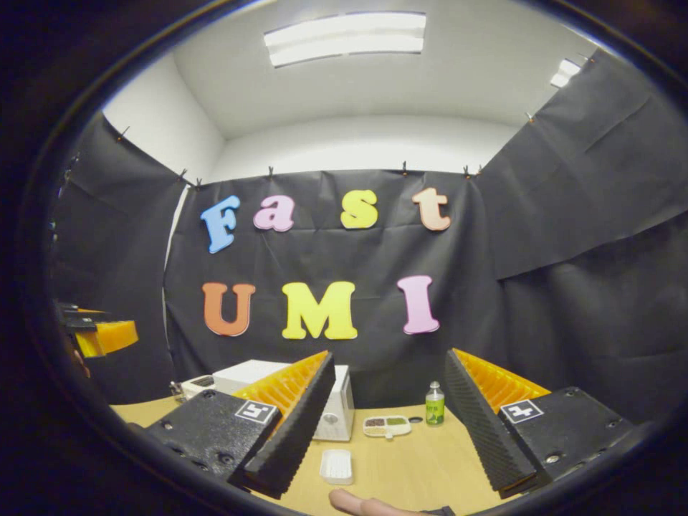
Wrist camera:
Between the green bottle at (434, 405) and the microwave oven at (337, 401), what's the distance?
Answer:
The distance is about 12.4 in.
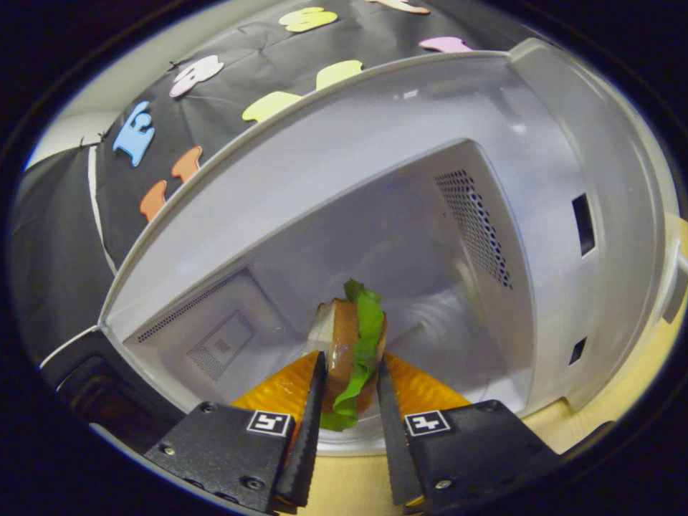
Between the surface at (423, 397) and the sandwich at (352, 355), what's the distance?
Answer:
The distance is about 2.1 in.
